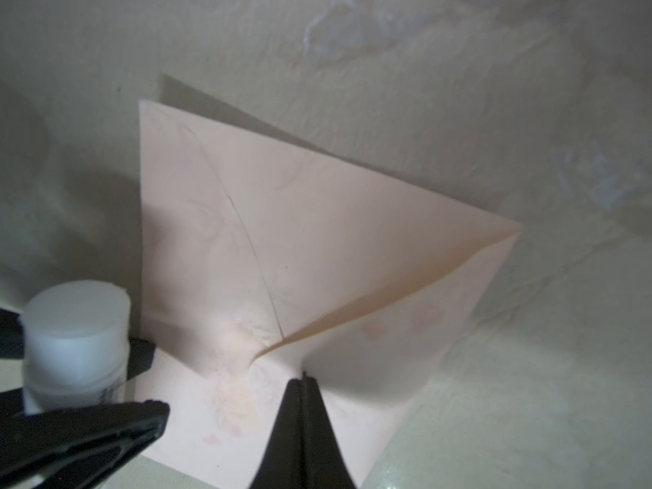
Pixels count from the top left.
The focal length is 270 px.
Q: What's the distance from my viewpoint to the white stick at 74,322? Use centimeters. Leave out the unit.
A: 6.8
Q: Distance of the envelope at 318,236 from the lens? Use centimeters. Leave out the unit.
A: 9.1
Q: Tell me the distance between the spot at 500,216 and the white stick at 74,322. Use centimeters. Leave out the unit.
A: 12.4
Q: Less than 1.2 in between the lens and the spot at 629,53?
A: No
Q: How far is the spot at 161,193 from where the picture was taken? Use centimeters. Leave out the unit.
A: 8.9
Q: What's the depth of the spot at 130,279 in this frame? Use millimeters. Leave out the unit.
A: 102
